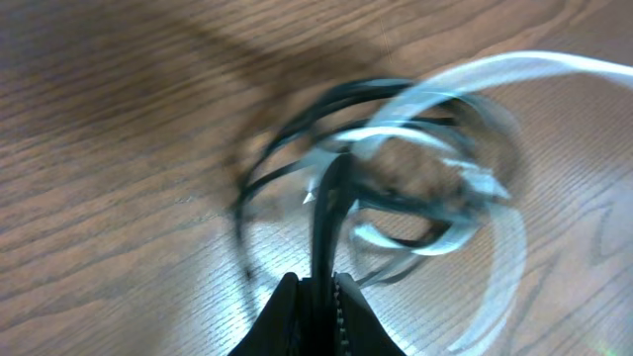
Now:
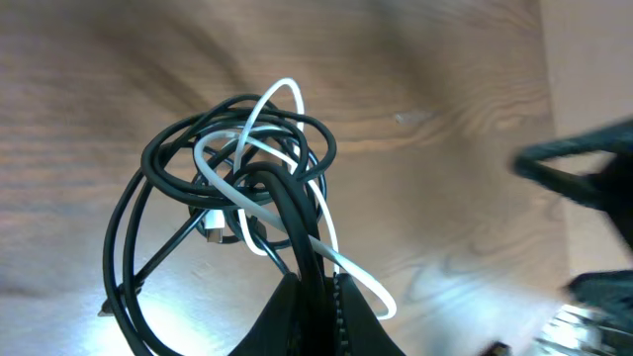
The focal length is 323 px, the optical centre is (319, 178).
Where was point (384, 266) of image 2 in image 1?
[553, 222]
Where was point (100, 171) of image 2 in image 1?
[137, 227]
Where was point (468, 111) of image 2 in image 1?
out of view
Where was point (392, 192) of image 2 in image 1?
[544, 113]
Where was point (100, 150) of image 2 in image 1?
[126, 200]
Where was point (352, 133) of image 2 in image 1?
[464, 43]
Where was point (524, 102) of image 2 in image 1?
out of view
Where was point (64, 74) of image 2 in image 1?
[38, 113]
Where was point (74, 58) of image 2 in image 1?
[41, 85]
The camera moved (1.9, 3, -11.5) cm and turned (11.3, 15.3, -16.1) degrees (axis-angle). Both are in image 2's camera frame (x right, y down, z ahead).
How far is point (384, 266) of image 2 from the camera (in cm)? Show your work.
Match in image 1: (553, 222)
Lens distortion: small
Corrected for the turn = (553, 222) rotated by (-11.3, -15.3, 16.1) degrees = (424, 327)
Shift in y = 327 - 266 = 61 px
Pixels from centre = 327 - 178 = 149 px
Depth = (focal length · move down - pixels from centre · move ahead) / shift = (323 · 3 - 149 · (-11.5)) / 61 = (969 - (-1713.5)) / 61 = 2682.5 / 61 = 44.0 cm
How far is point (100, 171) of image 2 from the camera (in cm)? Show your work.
Match in image 1: (137, 227)
Lens distortion: small
Corrected for the turn = (137, 227) rotated by (-11.3, -15.3, 16.1) degrees = (-31, 231)
Shift in x = -31 - 100 = -131 px
Pixels from centre = -31 - 319 = -350 px
Depth = (focal length · move right - pixels from centre · move ahead) / shift = (323 · 1.9 - (-350) · (-11.5)) / (-131) = (613.7 - 4025) / (-131) = -3411.3 / (-131) = 26.0 cm
